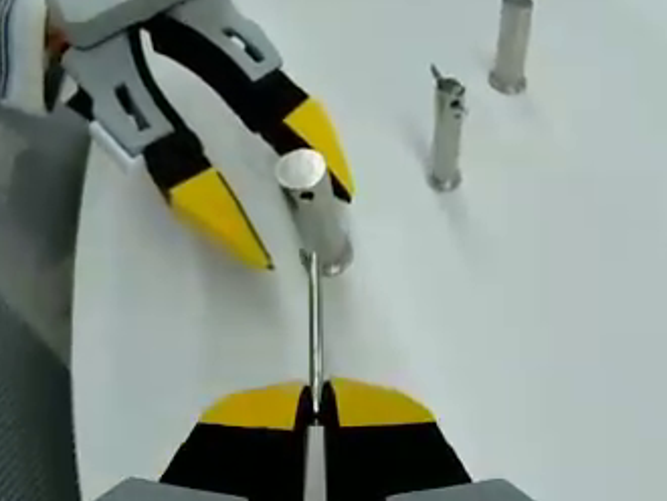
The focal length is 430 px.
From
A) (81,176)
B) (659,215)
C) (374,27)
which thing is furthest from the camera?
(374,27)

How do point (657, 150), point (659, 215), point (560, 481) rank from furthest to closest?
point (657, 150) → point (659, 215) → point (560, 481)

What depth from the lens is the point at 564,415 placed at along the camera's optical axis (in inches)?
6.01

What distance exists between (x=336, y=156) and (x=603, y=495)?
7.62 inches

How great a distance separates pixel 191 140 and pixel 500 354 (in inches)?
6.21

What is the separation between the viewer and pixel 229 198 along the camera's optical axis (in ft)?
0.54

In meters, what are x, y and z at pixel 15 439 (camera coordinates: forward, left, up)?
(0.162, 0.161, -0.107)

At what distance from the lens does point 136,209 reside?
242 millimetres

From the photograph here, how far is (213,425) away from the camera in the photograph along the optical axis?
83mm

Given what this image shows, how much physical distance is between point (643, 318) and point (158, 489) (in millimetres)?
206

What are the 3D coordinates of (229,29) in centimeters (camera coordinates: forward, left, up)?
(18.0, 4.9, 10.5)

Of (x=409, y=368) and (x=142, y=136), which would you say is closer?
(x=142, y=136)

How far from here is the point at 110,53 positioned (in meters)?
0.15

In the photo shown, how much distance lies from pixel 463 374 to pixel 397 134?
0.468 ft

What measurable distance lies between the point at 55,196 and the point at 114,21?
6.35 inches

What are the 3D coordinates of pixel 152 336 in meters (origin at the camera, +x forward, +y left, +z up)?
(0.197, 0.089, -0.045)

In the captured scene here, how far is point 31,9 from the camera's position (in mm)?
165

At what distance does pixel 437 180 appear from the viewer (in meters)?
0.22

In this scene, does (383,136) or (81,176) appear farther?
(81,176)

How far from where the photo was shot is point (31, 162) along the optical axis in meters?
0.24

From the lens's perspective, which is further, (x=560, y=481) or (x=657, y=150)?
(x=657, y=150)

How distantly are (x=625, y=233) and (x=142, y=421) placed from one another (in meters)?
0.26

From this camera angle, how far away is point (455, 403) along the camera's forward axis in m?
0.17
